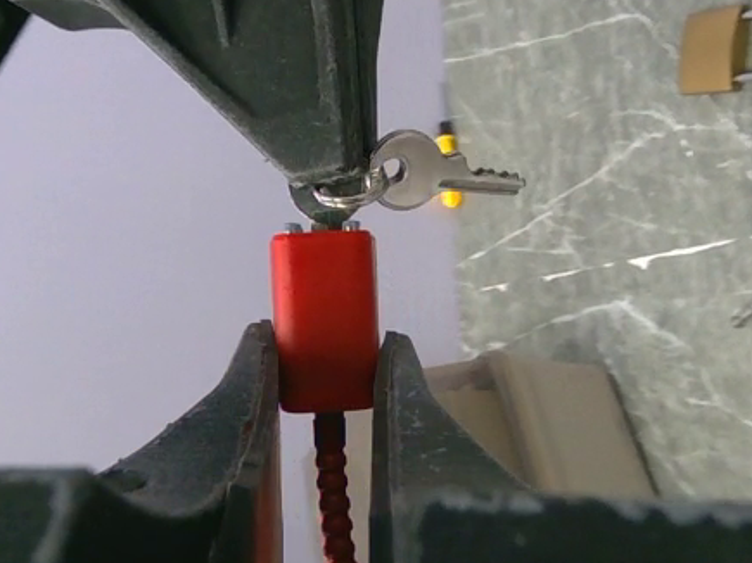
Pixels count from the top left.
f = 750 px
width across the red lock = 0.7 in
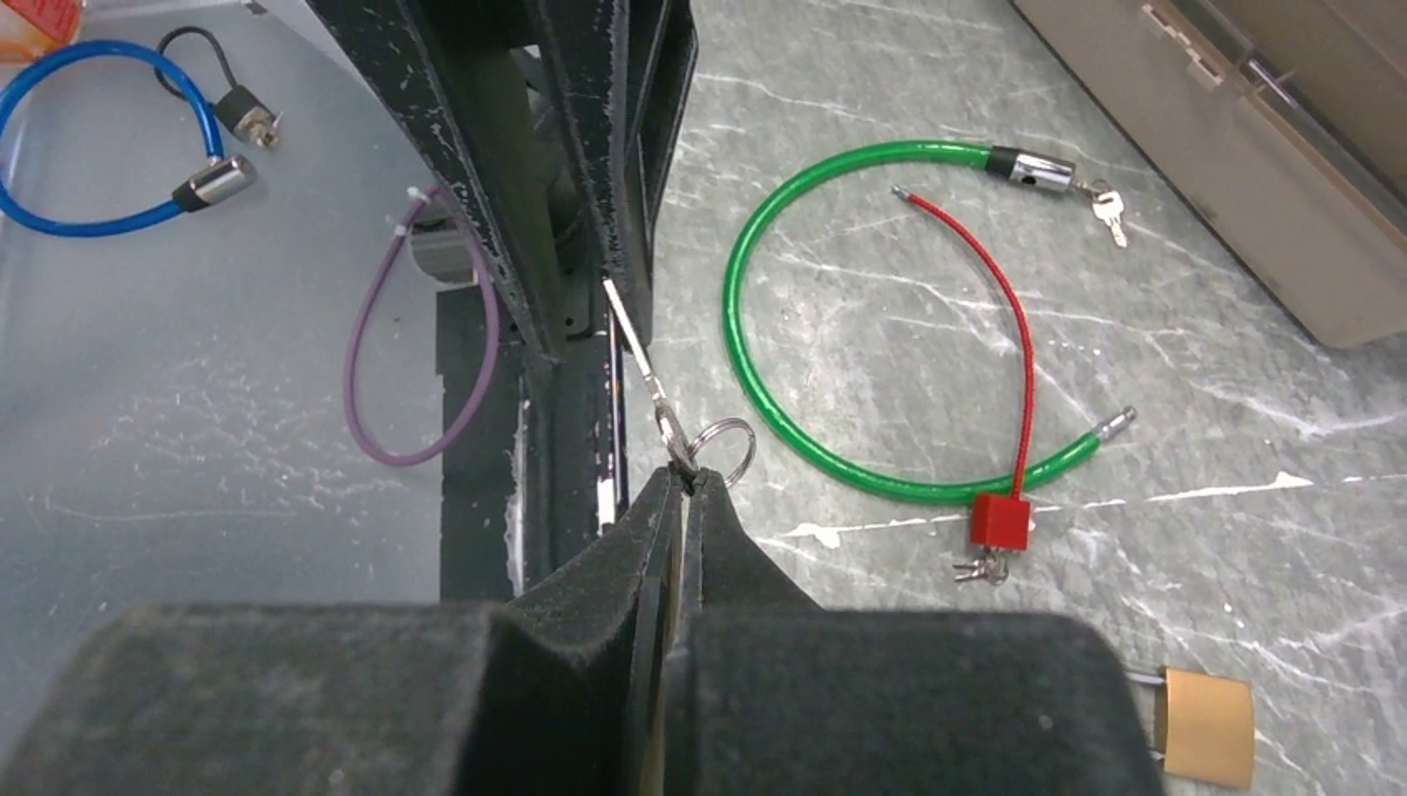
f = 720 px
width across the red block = 1.4 in
